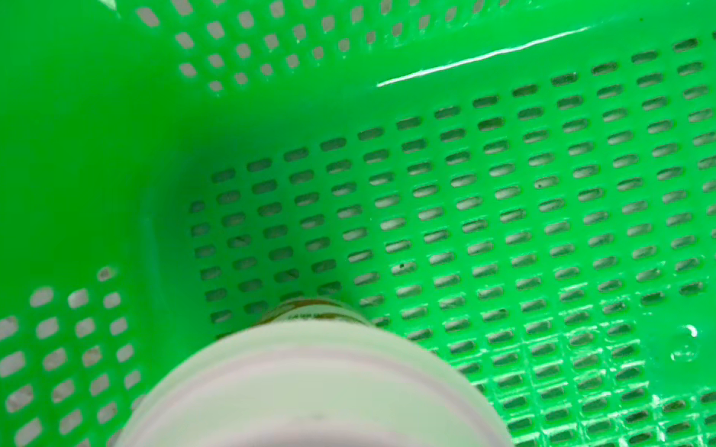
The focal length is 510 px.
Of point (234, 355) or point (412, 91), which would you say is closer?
point (234, 355)

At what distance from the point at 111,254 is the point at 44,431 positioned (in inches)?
1.72

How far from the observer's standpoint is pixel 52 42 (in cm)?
8.5

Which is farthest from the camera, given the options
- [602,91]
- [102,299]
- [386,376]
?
[602,91]

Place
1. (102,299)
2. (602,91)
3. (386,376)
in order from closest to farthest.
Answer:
(386,376) < (102,299) < (602,91)

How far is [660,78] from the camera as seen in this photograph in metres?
0.16

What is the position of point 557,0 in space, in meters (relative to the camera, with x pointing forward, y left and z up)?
(0.141, -0.052, 0.055)

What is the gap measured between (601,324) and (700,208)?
0.140 ft

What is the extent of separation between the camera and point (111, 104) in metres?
0.11

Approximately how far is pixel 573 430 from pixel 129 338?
0.14m

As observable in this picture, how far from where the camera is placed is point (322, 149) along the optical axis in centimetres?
15.0

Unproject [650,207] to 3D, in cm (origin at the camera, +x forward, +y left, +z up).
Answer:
(15.9, -8.5, 0.4)

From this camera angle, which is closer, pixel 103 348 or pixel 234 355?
pixel 234 355

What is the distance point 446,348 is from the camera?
15.9 cm

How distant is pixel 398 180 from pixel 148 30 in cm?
7.9

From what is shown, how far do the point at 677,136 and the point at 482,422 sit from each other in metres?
0.12

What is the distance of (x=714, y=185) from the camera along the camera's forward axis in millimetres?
162

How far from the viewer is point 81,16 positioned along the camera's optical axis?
0.09 meters

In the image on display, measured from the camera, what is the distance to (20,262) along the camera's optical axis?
0.11 metres

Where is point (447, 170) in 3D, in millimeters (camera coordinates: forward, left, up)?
(154, -26, 14)

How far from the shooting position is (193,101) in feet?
0.43

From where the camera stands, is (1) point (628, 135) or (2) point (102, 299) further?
(1) point (628, 135)

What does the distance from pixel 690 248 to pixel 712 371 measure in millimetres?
36
